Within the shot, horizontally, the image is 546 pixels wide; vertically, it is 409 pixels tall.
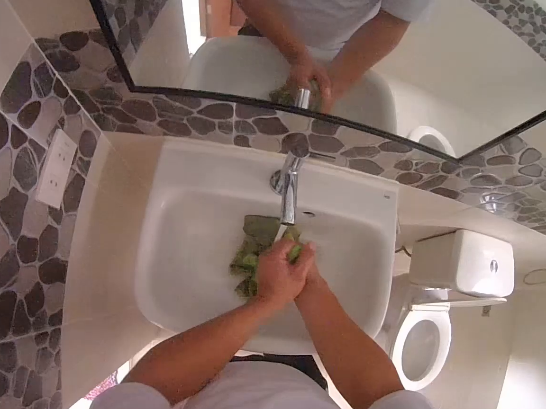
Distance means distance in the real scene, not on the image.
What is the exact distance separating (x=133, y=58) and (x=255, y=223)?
1.596ft

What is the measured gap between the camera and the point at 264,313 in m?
0.441

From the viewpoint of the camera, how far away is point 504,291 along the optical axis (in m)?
0.787

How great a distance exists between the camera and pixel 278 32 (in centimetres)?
57.6

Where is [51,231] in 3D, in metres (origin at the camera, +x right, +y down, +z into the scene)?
(-0.375, 0.036, 0.388)

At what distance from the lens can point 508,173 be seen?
0.431m

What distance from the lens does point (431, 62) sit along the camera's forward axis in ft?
4.922

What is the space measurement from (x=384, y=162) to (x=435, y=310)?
0.901m

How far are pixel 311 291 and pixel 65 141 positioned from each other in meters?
0.495

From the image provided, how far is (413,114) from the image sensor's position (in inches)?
71.22

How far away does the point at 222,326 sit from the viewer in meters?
0.421

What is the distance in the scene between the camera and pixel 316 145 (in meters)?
0.505

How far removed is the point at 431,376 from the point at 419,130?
1.160 metres

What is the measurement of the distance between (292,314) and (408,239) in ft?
3.327

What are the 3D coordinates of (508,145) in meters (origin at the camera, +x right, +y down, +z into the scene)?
(0.377, -0.107, 0.346)

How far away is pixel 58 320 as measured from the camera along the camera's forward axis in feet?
1.283

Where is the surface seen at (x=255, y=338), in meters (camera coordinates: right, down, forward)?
(-0.027, 0.212, 0.428)
